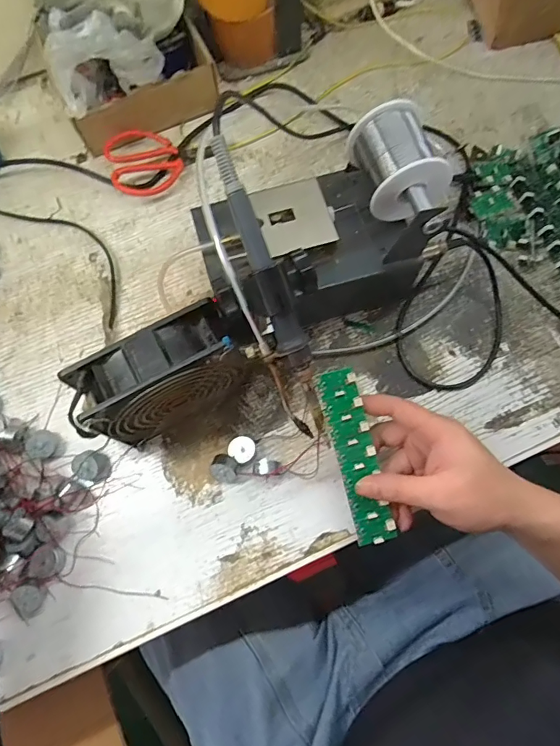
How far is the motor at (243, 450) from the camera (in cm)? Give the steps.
Edge pixels: (227, 450), (256, 450)
Actual size: about 2.6 cm
Apparent size = 256 - 227 = 29 px
Focal length: about 460 px
Depth = focal length * actual size / apparent size = 460 * 2.6 / 29 = 41.2 cm
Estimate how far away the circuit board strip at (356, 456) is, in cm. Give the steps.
Edge pixels: (332, 370), (381, 543)
Actual size: about 14.1 cm
Apparent size = sqrt((381 - 332)^2 + (543 - 370)^2) = 180 px
Depth = focal length * actual size / apparent size = 460 * 14.1 / 180 = 36.0 cm
